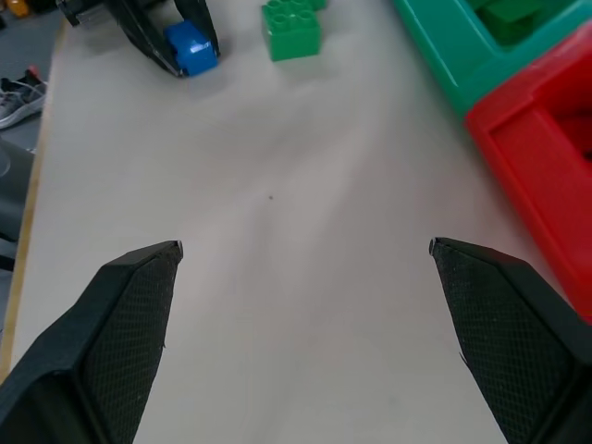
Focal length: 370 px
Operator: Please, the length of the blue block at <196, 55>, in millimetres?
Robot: 32 millimetres
